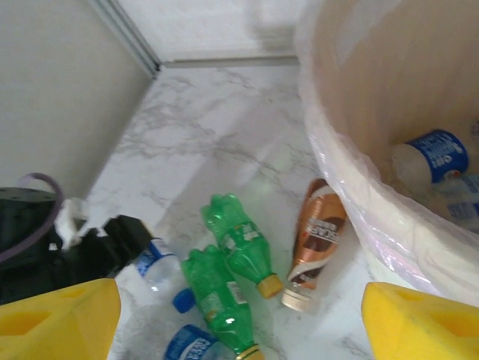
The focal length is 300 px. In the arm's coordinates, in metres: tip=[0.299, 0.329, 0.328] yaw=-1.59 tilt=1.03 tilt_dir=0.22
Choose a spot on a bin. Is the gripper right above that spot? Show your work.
Bin: at (389, 82)
Going straight down, the gripper lands at: (338, 345)
Gap right in the picture ≈ 0.095 m
Gap up in the picture ≈ 0.200 m
Picture right, in the arm's axes = (cos(yaw), sin(yaw)) = (cos(-1.59), sin(-1.59)) = (-0.019, -1.000)
Picture up, in the arm's axes = (-sin(yaw), cos(yaw)) = (1.000, -0.019)
Move = gap right × picture right + gap up × picture up = 0.095 × (-0.019, -1.000) + 0.200 × (1.000, -0.019) = (0.198, -0.099) m
Target = tip + move = (0.299, 0.329) + (0.198, -0.099) = (0.497, 0.230) m
Distance to move = √(0.198² + (-0.099)²) = 0.221 m
Lined up (within 0.02 m)? 0.221 ≥ 0.02, so no
